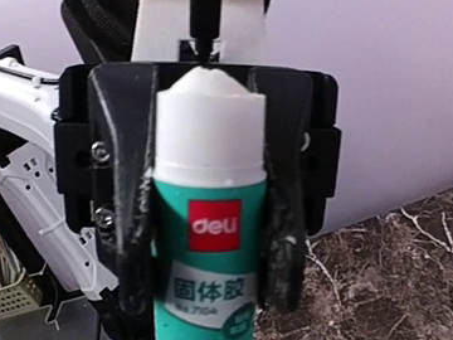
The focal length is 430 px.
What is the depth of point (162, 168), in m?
0.080
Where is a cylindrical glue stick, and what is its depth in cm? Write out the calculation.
Pixel: (209, 129)
Opposite edges: (159, 256), (258, 256)
Span in the image = 258 − 159 = 99 px
True span ≈ 1.9 cm
Distance = focal length × true span / span in the image = 430 × 1.9 / 99 = 8.3 cm
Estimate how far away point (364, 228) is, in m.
0.642
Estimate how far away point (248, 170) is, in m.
0.078
